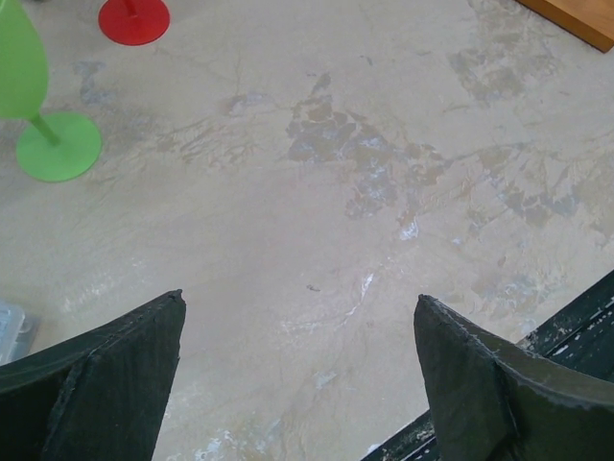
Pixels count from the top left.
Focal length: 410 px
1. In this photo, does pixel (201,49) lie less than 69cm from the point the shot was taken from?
yep
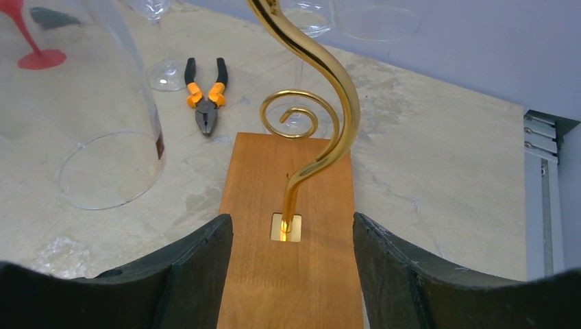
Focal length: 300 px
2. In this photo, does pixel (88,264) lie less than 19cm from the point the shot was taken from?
nope
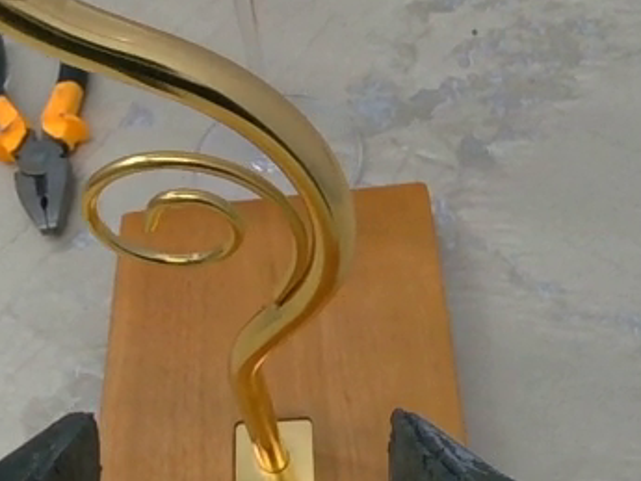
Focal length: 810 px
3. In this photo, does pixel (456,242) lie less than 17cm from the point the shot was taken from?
nope
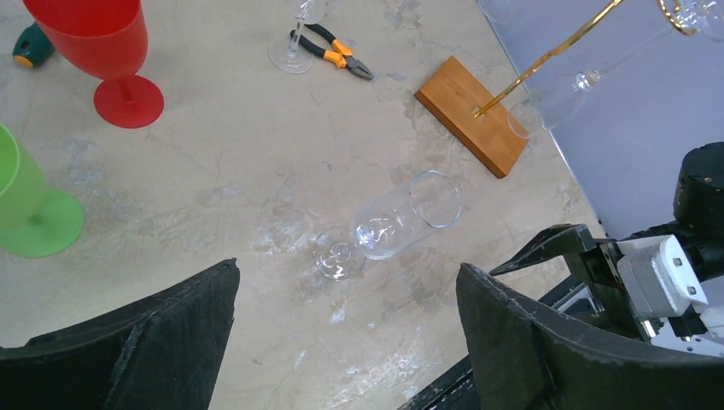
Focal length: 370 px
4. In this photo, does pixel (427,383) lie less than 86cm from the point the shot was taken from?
yep
